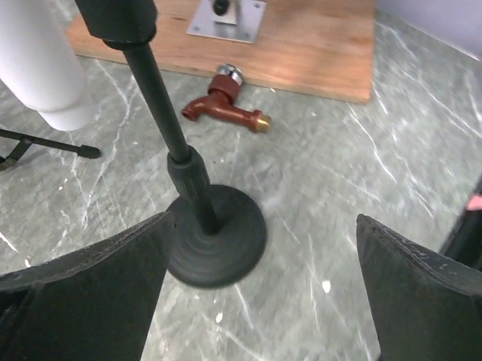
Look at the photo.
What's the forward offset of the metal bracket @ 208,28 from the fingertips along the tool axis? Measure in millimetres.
392 mm

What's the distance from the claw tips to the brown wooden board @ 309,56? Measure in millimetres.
369 mm

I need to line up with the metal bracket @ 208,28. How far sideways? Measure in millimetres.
98 mm to the left

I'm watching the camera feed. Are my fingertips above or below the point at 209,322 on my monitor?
above

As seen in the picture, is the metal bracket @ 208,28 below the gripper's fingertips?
no

